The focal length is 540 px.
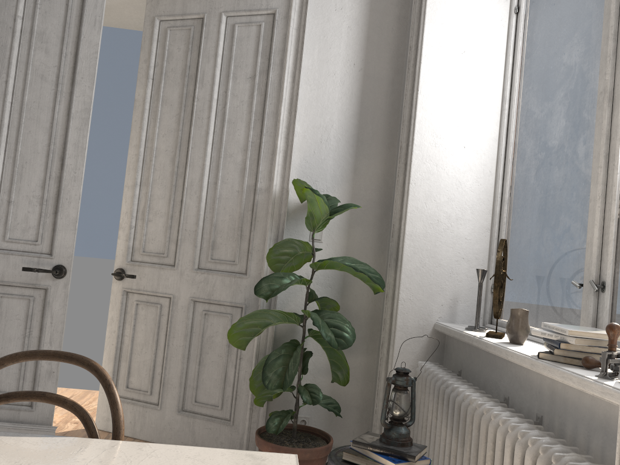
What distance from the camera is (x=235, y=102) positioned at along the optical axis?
328cm

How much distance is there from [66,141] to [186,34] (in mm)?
1030

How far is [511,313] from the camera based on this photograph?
6.91 ft

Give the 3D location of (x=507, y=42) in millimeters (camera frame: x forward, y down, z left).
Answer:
(2887, -1049, -1063)

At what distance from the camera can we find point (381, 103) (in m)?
3.20

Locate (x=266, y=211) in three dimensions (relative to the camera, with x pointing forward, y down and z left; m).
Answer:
(3.13, -0.15, 0.25)

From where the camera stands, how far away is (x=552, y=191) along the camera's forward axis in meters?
2.34

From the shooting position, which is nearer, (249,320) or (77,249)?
(249,320)

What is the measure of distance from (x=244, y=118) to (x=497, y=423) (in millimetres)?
2245

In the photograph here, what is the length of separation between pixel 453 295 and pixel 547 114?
1.00 m

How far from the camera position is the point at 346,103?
3.18 m

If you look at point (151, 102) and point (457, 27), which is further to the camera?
point (151, 102)

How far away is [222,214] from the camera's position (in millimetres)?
3249

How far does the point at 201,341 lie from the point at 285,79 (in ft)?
5.36

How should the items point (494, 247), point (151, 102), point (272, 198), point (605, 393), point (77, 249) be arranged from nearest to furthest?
point (605, 393), point (494, 247), point (272, 198), point (151, 102), point (77, 249)

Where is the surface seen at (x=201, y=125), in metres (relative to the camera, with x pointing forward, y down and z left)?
(3.32, -0.69, 0.67)

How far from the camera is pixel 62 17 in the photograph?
3123 mm

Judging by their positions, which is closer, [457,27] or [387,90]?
[457,27]

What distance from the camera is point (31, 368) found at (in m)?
3.02

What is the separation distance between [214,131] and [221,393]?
1.58 meters

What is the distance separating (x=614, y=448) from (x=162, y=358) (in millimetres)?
2552

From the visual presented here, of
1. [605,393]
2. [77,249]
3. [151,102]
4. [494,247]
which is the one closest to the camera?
[605,393]

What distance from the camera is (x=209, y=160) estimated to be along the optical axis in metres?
3.30
